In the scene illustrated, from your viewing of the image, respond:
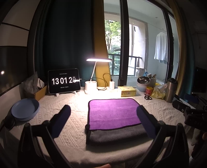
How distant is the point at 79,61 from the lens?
59.5cm

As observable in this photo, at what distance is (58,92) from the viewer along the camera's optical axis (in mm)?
510

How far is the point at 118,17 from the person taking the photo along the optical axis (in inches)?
73.63

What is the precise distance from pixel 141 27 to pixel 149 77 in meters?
2.443

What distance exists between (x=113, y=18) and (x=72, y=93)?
2.621m

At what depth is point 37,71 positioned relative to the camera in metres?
0.481

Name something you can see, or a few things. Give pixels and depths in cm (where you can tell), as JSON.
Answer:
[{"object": "towel", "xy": [112, 112], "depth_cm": 37.3}, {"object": "lit desk lamp", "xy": [91, 88], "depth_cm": 60.0}, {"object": "white textured tablecloth", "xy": [75, 116], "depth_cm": 33.1}, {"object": "clock tablet", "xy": [64, 81], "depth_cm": 54.5}, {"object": "blue plate", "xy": [25, 109]}, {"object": "yellow box", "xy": [128, 91], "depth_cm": 54.1}]

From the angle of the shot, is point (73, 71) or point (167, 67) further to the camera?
point (167, 67)

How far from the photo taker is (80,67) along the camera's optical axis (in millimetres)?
612

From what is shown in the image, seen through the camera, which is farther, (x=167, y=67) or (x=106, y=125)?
(x=167, y=67)

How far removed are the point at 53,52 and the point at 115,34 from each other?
2.418 metres

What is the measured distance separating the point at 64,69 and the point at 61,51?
0.480 ft

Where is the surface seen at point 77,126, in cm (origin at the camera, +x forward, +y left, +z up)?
(27.7, 10.5, -17.2)

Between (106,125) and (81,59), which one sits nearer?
(106,125)

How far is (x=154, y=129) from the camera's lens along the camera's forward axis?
0.059m

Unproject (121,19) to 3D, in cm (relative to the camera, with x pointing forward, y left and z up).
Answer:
(65.1, -20.1, 71.0)

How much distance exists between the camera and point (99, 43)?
0.527m

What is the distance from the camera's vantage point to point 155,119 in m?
0.070
